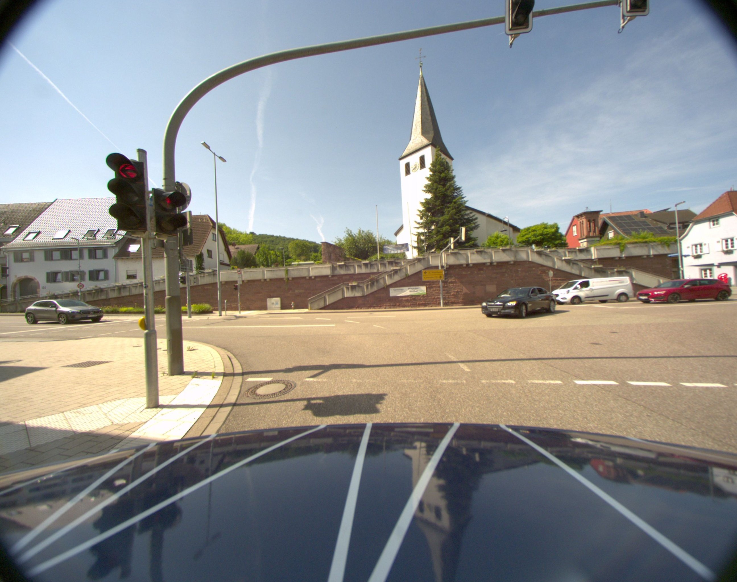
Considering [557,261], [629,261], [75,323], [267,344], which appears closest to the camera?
[267,344]

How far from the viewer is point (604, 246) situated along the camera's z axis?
26.1 meters

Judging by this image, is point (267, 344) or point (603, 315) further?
point (603, 315)

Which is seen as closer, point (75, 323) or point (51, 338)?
point (51, 338)

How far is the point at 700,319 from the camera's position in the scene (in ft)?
34.4

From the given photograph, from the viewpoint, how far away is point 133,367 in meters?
6.07

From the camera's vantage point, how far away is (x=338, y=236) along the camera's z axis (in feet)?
166

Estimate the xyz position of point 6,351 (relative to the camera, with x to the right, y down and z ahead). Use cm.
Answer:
(-1202, 192, 856)

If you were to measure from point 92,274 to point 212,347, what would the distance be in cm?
3926

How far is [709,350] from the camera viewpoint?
621 centimetres

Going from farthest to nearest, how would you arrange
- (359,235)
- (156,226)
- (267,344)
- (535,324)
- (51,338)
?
(359,235), (51,338), (535,324), (267,344), (156,226)

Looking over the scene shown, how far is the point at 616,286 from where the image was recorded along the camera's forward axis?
19.6 m

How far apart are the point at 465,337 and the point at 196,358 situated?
8083mm

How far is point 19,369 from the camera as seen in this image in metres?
6.08

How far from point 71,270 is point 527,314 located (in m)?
50.6

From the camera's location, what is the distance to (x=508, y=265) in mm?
24649

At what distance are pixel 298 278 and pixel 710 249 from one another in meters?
45.3

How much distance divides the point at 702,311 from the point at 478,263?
13361mm

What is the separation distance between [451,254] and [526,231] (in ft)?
43.8

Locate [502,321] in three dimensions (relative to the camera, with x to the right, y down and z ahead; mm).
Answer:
(6304, 1324, 12297)

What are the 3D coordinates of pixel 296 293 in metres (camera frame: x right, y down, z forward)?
(-8.09, -0.09, 28.71)

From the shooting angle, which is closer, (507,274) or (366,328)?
(366,328)

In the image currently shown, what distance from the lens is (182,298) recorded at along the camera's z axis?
28982 millimetres
